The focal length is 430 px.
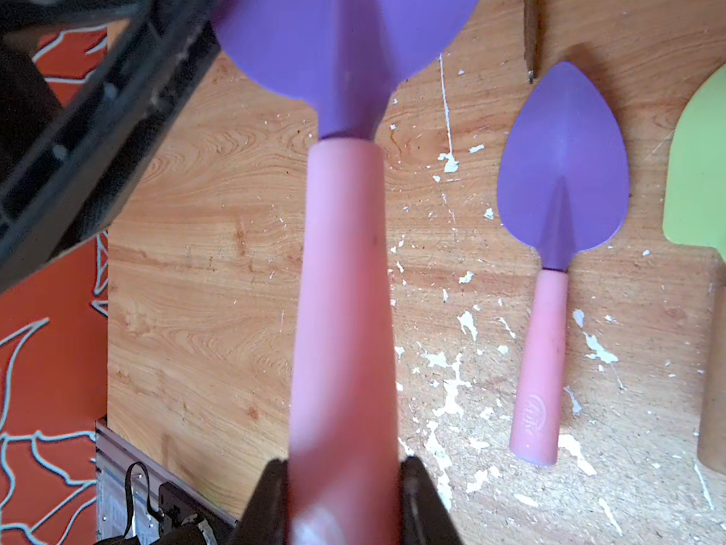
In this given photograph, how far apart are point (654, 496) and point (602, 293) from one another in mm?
106

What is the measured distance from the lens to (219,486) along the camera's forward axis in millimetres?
496

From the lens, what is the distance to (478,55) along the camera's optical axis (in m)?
0.28

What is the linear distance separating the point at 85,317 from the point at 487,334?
0.64 meters

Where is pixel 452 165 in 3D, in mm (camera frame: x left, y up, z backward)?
(-63, 72, -301)

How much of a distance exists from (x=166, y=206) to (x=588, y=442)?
1.639 ft

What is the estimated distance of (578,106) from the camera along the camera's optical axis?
0.797ft

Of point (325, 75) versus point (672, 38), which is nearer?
point (325, 75)

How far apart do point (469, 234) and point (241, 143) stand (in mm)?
267

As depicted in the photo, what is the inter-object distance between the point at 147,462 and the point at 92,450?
17.4 centimetres

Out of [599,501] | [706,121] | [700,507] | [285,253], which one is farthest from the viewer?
[285,253]

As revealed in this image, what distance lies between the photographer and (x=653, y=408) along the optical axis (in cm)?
24.6

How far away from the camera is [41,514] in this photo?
0.65 meters

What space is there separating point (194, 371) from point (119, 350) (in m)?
0.20

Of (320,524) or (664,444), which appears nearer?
(320,524)

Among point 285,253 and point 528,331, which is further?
point 285,253

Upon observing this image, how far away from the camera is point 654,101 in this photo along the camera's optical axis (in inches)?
9.15

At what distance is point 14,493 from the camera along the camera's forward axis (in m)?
0.61

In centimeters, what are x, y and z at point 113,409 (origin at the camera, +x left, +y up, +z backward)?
(38.3, -19.3, -65.2)

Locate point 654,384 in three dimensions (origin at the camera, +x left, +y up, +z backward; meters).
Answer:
(-0.159, -0.056, -0.245)

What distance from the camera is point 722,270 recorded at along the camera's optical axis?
0.22m

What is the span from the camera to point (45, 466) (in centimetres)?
64.3

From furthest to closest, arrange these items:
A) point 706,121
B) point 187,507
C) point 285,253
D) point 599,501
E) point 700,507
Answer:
1. point 187,507
2. point 285,253
3. point 599,501
4. point 700,507
5. point 706,121
